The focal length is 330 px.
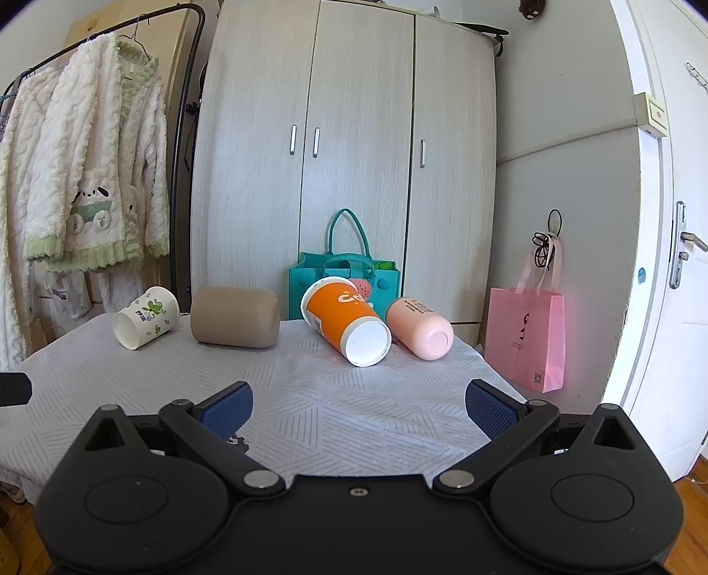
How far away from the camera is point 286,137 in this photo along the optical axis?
0.94 m

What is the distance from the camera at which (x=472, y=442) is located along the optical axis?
0.774 ft

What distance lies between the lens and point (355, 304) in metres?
0.40

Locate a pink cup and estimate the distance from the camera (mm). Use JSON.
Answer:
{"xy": [421, 328], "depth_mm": 392}

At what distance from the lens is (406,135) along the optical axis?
1.01m

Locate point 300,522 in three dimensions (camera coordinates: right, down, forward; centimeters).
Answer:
(-0.9, 3.8, 4.3)

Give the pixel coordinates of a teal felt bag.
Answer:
(349, 270)

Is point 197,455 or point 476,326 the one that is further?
point 476,326

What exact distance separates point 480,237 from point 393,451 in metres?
1.06

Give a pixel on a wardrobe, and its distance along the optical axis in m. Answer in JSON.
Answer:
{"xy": [345, 155], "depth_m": 0.988}

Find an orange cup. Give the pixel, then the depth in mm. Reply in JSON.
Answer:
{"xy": [345, 320], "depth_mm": 376}

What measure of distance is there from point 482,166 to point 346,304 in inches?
38.01

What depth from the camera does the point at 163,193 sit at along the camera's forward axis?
2.788ft

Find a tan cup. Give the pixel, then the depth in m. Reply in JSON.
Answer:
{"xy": [235, 317], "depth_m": 0.372}

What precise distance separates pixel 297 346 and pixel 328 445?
20.0 cm

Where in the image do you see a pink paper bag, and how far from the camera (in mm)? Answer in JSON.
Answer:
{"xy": [526, 336], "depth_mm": 822}

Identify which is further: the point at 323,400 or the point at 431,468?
the point at 323,400

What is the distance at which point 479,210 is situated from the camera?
1.12 metres

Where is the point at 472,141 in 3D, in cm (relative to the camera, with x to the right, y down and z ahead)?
(43.0, -53.8, 106.6)

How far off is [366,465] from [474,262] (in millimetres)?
1071

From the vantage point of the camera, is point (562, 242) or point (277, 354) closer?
point (277, 354)

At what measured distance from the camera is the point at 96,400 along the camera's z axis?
22.6 centimetres

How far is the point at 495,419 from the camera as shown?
0.318 feet
